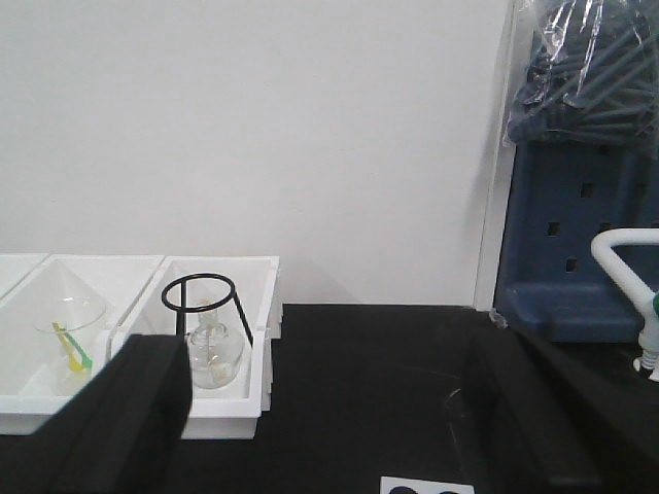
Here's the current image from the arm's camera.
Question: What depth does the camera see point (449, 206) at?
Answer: ~0.720 m.

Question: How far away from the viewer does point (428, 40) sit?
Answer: ~0.634 m.

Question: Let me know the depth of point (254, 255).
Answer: ~0.758 m.

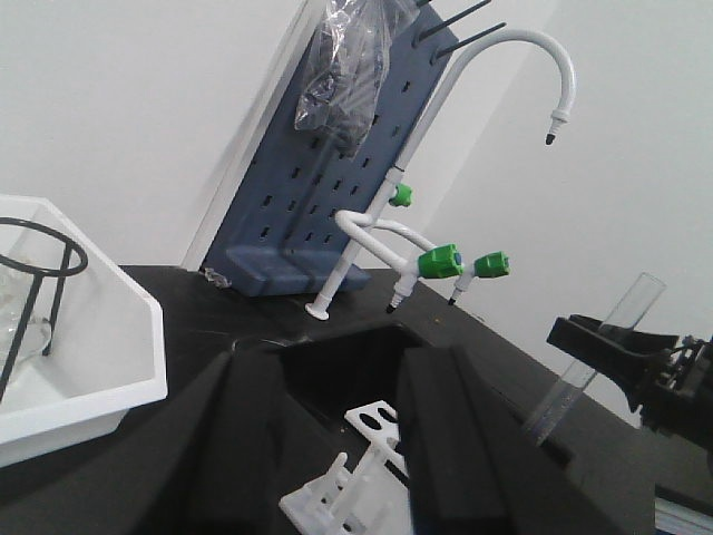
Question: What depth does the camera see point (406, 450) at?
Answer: ~0.108 m.

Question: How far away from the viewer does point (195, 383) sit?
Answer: ~0.101 m.

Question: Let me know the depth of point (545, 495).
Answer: ~0.076 m.

